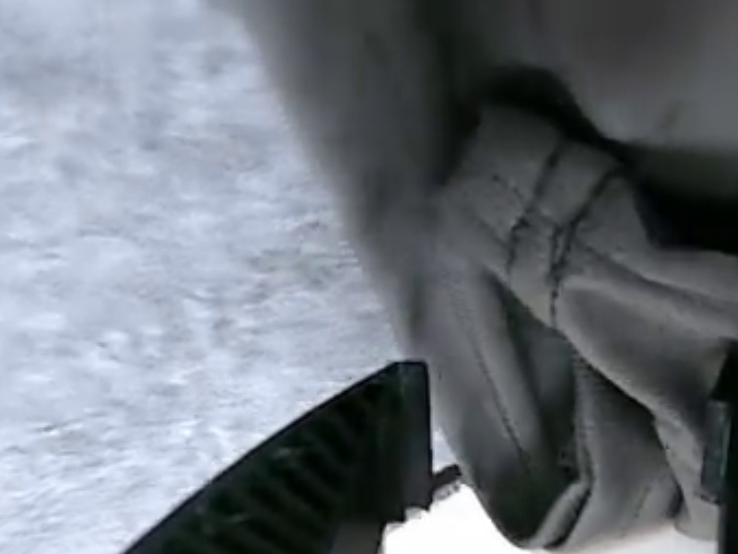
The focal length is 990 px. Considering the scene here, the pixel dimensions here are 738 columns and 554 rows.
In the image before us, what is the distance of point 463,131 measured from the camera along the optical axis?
0.120 m

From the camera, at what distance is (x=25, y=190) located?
0.124 m

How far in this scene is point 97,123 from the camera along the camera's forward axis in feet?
0.384

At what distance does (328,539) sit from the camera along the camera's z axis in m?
0.100

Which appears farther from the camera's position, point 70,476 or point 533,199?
point 70,476

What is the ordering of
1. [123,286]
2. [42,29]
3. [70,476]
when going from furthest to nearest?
[70,476], [123,286], [42,29]

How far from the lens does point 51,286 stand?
0.456 ft

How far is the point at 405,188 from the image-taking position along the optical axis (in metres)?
0.124

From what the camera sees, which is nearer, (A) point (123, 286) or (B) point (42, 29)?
(B) point (42, 29)

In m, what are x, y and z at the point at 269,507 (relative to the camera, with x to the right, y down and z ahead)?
(-0.010, 0.024, 0.104)

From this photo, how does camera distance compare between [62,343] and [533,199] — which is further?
[62,343]

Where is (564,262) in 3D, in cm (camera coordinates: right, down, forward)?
(2.4, -0.2, 11.9)

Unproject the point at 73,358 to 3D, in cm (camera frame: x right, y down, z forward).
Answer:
(-4.4, 1.2, 15.4)

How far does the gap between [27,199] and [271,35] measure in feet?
0.130

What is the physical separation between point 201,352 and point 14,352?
27mm

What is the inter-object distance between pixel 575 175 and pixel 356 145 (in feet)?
0.086

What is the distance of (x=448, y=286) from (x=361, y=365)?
0.131ft

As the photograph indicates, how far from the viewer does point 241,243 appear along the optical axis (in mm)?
139

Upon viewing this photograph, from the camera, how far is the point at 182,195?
0.129 meters

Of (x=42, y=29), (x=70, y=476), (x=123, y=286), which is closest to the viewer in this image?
(x=42, y=29)

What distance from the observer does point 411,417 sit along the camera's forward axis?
128 millimetres

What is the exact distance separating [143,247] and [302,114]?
0.035 m

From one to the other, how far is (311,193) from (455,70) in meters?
0.030
